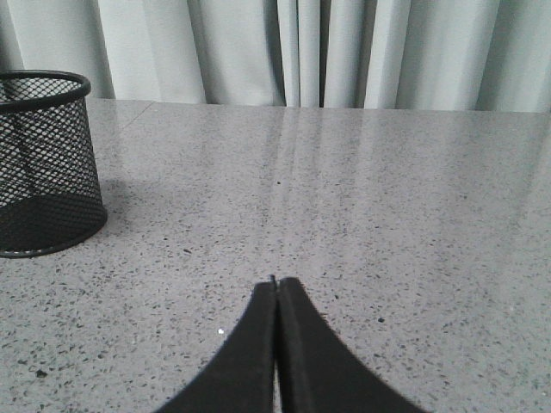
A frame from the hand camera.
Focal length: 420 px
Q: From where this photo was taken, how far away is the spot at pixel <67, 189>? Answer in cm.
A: 26.2 cm
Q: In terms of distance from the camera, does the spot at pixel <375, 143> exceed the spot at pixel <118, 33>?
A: No
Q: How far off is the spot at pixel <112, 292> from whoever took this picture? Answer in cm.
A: 23.4 cm
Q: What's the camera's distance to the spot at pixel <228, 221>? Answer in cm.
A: 30.6 cm
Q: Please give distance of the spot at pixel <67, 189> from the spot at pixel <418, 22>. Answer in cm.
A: 50.3 cm
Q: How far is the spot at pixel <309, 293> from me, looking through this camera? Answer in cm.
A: 23.7 cm
